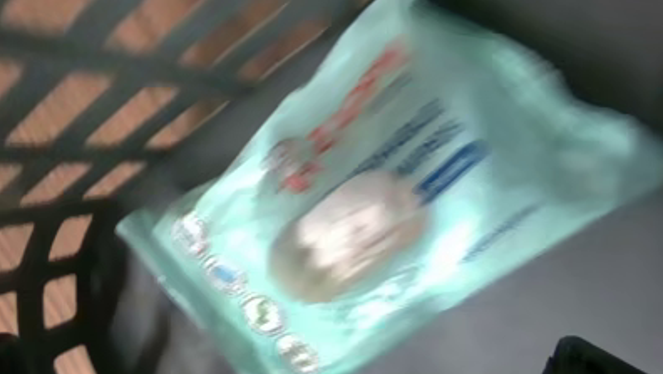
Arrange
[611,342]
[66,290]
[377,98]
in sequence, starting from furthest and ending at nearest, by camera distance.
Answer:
[66,290], [611,342], [377,98]

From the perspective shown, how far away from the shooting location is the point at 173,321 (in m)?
0.191

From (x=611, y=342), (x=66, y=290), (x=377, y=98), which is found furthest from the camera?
(x=66, y=290)

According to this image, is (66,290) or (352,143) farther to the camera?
(66,290)

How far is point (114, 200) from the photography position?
0.571 feet

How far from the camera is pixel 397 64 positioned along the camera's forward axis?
0.392ft

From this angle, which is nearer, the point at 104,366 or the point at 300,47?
the point at 300,47

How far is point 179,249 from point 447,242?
7.3 centimetres

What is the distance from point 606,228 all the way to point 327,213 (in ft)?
0.235

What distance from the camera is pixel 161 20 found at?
98 millimetres

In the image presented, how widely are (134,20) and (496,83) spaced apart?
7.8cm

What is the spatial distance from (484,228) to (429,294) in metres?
0.021

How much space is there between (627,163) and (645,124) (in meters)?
0.017

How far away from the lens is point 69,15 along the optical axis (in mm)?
83

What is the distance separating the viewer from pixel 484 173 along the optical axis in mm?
124

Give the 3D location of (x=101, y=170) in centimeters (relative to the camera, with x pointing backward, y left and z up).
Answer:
(-14.7, 6.5, 0.5)

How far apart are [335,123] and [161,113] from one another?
0.044 m

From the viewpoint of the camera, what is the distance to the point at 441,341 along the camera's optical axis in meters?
0.162

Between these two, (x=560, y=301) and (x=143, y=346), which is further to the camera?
(x=143, y=346)

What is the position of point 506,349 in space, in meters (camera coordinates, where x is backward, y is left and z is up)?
(-0.157, -0.048, -0.045)

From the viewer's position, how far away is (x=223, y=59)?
0.407 ft

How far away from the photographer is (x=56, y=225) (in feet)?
0.537

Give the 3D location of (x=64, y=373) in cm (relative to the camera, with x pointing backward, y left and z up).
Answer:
(-17.7, 9.0, -6.3)
